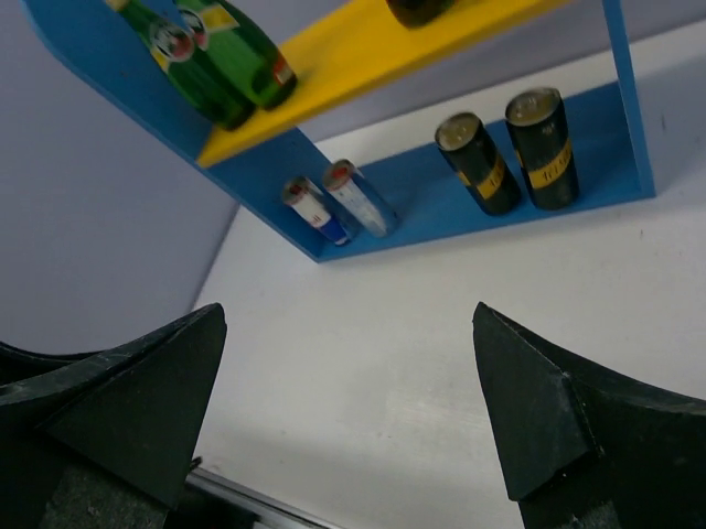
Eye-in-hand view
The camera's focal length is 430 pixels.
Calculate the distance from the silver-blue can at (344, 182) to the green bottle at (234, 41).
219 mm
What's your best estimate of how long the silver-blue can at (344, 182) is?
142 mm
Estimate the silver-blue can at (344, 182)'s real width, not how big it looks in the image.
48 mm
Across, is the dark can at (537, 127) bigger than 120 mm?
no
